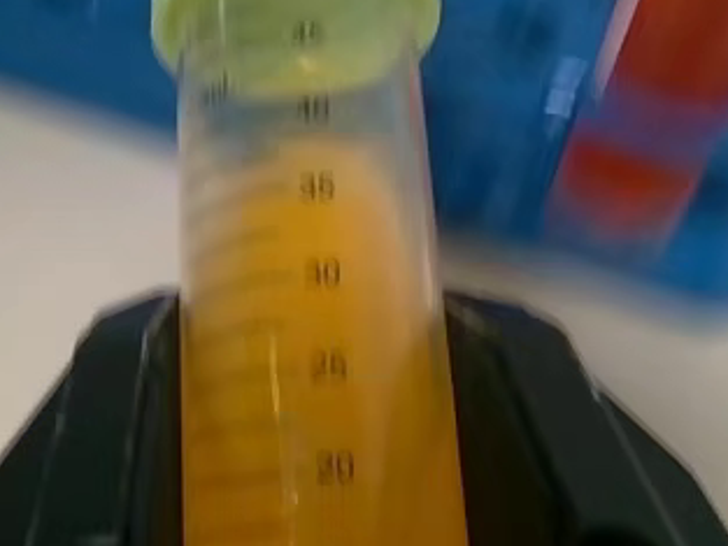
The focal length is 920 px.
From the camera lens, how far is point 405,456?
93mm

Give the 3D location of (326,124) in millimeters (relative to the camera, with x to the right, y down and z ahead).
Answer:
(-4, -16, 100)

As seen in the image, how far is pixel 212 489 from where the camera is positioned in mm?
92

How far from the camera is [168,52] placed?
114mm

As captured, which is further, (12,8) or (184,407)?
(12,8)

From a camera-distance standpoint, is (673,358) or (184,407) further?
(673,358)

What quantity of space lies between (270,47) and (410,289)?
31mm

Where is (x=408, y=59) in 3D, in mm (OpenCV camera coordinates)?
(5, -25, 110)

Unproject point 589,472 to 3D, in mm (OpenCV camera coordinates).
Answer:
(17, 15, 73)

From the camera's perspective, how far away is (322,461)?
0.090 m

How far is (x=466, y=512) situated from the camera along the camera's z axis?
95 millimetres

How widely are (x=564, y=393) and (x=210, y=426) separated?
3.5cm

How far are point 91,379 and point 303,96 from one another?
3.8 cm

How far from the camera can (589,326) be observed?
0.200 meters

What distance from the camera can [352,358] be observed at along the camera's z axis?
0.095 metres

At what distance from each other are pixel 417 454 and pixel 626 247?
0.383 ft

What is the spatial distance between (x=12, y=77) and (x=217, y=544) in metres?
0.169

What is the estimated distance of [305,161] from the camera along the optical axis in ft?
0.326

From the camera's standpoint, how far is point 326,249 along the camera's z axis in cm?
9.8
